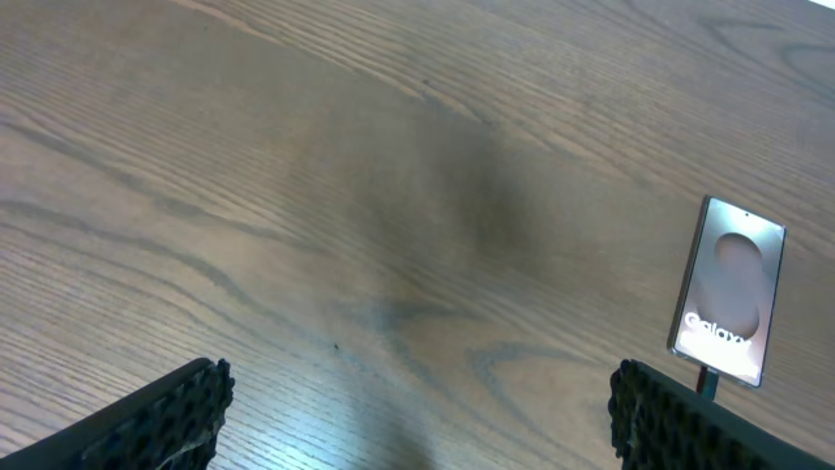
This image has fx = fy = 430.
[INFO] the phone_width: 8.7 cm
[INFO] camera-to-phone distance: 37.2 cm
